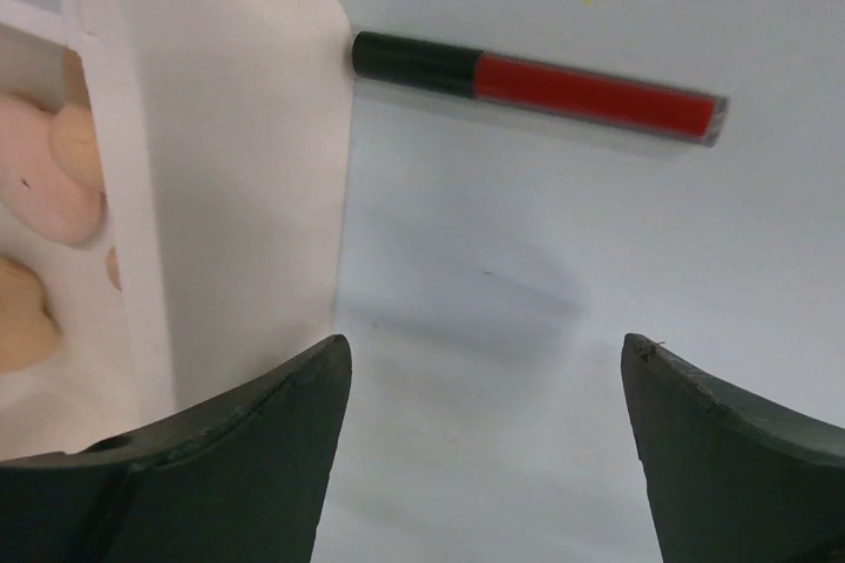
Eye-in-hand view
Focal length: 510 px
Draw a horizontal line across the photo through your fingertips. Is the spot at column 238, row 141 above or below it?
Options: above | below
above
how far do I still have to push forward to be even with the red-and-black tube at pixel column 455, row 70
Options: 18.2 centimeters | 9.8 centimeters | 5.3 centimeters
5.3 centimeters
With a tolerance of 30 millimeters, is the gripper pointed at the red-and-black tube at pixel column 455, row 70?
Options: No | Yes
No
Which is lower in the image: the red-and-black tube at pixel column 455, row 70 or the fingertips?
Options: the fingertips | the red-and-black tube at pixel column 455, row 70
the fingertips
